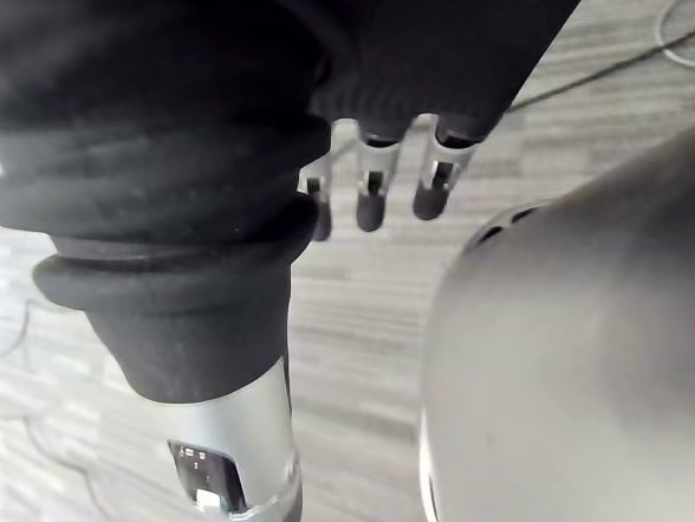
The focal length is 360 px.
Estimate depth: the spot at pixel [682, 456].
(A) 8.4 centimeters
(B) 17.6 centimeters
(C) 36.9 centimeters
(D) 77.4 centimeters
A
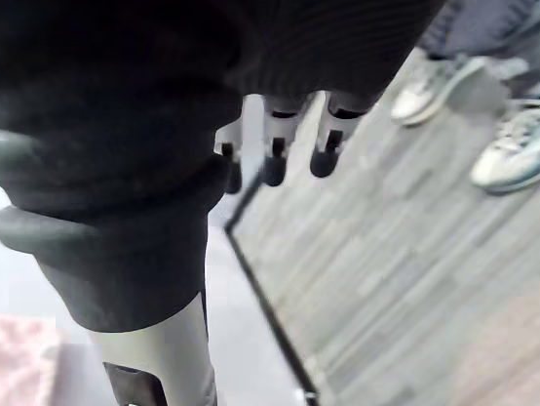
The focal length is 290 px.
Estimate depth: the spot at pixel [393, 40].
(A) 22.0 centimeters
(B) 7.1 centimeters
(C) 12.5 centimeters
B
